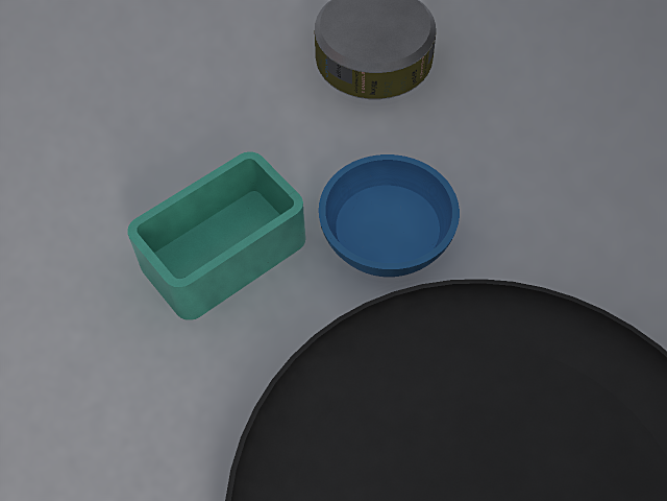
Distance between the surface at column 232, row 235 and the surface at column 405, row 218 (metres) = 0.11
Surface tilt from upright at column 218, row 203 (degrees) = 0
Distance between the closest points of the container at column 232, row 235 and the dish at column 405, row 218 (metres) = 0.01
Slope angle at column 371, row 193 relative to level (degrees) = 1
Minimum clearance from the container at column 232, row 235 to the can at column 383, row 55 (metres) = 0.10
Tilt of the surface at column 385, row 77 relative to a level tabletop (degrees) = 90
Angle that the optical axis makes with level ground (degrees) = 57
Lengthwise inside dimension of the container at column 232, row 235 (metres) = 0.08
